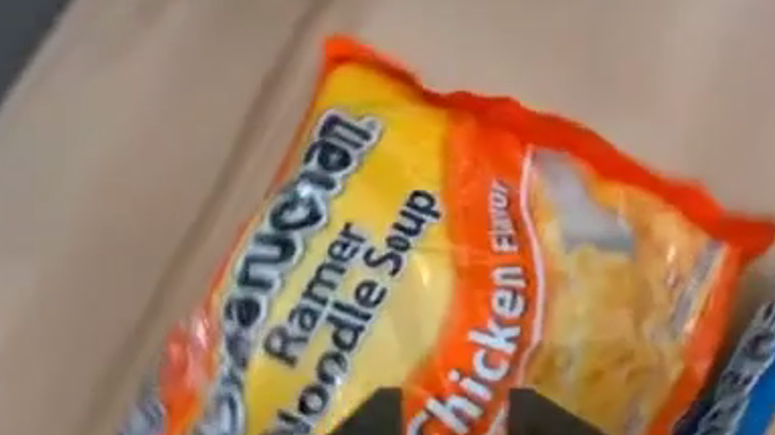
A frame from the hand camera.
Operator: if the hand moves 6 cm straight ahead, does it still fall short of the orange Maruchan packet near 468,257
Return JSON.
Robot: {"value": false}
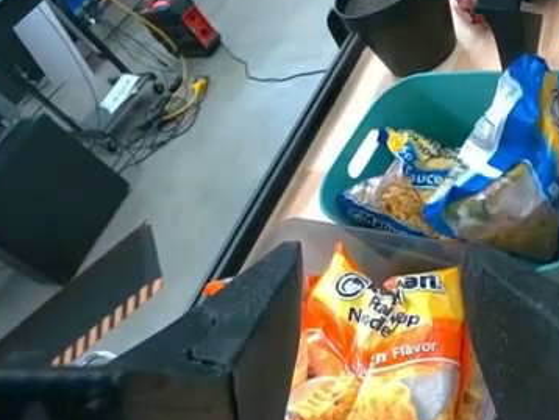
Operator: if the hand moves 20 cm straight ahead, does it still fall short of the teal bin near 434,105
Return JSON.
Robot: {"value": true}
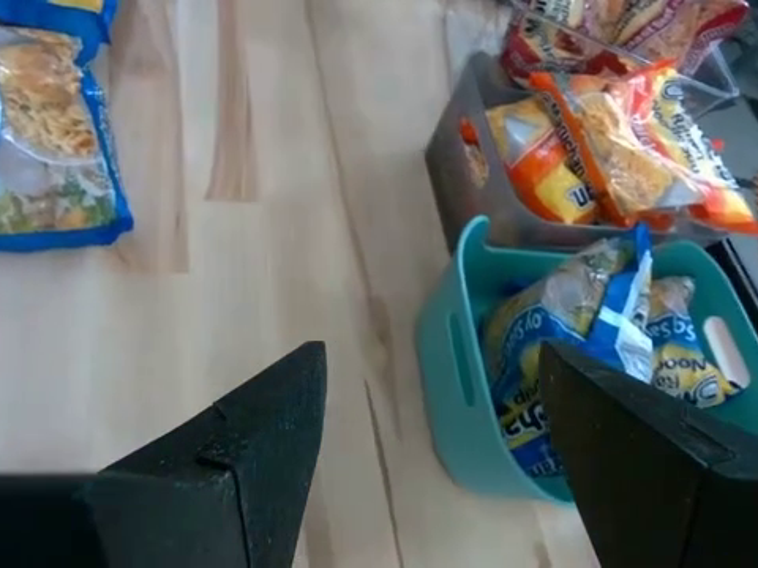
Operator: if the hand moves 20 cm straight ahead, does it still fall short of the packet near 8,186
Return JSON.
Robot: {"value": false}
